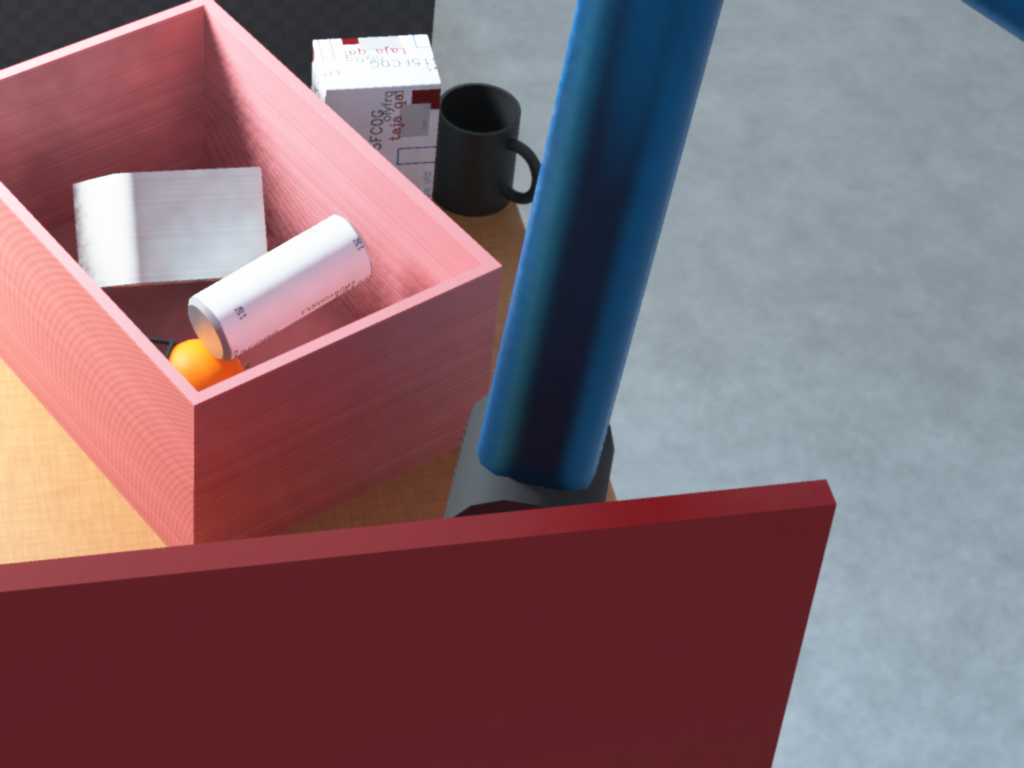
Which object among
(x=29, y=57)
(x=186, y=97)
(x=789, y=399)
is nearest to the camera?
(x=186, y=97)

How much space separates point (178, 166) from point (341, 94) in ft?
0.645

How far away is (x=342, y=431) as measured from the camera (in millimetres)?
1893

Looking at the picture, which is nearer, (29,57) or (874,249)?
(29,57)

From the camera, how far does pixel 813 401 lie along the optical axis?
336.6 centimetres

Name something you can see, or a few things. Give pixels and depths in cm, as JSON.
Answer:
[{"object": "mug", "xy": [479, 151], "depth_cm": 214.4}, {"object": "can", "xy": [280, 287], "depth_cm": 192.0}]

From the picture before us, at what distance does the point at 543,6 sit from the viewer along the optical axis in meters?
3.927

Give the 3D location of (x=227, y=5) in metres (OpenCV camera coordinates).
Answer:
(-0.264, -0.352, 2.470)

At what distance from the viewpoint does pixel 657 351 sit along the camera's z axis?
3408 mm

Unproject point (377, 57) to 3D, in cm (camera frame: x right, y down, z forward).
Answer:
(-10.5, -25.5, 208.1)

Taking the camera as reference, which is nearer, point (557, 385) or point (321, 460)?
point (557, 385)

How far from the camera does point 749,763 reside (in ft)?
5.530

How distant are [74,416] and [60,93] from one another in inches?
10.51

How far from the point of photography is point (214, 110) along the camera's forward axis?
2.144 m

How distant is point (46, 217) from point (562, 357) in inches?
24.58

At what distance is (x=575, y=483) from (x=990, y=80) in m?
2.301

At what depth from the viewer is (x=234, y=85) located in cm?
209.9

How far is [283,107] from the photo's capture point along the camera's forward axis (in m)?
2.047
